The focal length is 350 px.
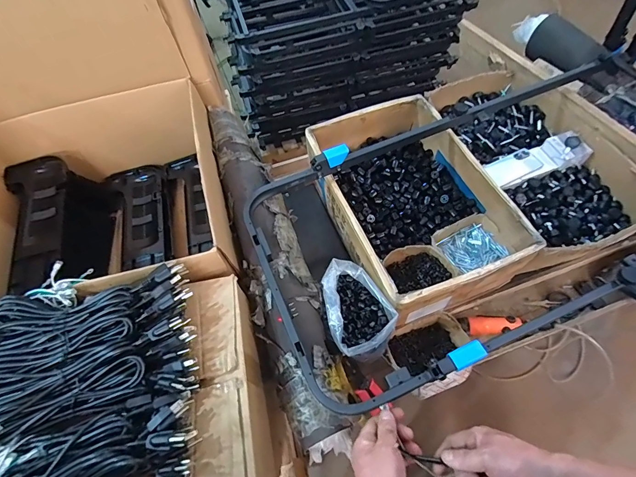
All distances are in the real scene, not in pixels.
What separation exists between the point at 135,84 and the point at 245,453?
886mm

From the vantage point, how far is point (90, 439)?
0.495m

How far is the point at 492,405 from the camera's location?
1324 millimetres

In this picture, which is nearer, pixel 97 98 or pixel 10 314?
pixel 10 314

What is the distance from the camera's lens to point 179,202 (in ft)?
3.283

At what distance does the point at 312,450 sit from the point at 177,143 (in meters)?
0.887

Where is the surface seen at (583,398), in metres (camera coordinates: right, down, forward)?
(0.988, 0.595, 1.311)

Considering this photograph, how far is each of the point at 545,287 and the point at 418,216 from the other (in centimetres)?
36.3

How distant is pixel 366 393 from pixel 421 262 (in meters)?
0.321

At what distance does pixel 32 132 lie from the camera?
3.004ft

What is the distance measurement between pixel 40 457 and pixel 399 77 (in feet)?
6.933

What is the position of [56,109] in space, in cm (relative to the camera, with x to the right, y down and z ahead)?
(-67.0, -33.0, 90.2)

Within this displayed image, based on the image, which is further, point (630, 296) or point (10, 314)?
point (630, 296)

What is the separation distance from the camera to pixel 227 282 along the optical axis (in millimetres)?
641

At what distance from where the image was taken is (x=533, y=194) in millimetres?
904

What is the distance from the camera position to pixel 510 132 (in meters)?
1.047

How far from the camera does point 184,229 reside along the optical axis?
943 millimetres

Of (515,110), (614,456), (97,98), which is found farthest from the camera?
(614,456)

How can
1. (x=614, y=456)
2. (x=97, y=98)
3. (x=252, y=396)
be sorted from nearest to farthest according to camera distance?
(x=252, y=396) → (x=97, y=98) → (x=614, y=456)

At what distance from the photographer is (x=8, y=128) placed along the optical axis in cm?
88.3

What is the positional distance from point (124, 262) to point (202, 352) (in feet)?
1.439

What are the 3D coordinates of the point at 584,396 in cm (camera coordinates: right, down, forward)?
(101.5, 60.4, 134.2)

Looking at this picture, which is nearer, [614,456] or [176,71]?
[176,71]
